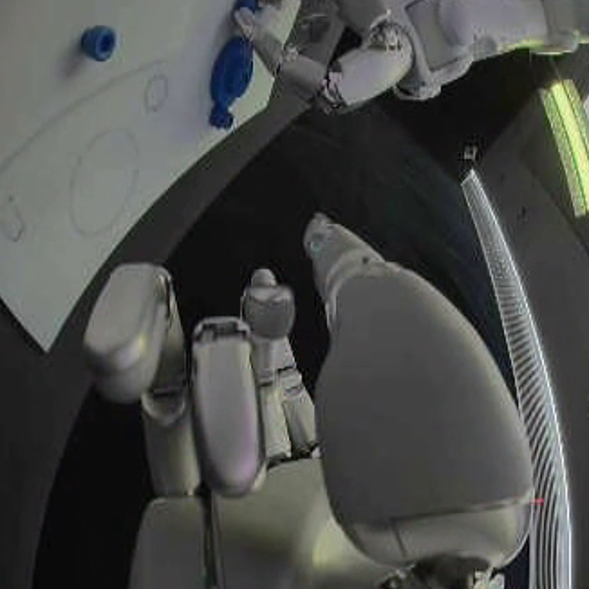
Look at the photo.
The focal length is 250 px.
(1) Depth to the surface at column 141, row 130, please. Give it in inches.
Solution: 6.1 inches
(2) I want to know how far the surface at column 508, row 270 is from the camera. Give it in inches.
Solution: 62.3 inches
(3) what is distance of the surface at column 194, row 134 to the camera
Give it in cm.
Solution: 22.6 centimeters
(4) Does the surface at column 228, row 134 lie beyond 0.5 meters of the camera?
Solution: No
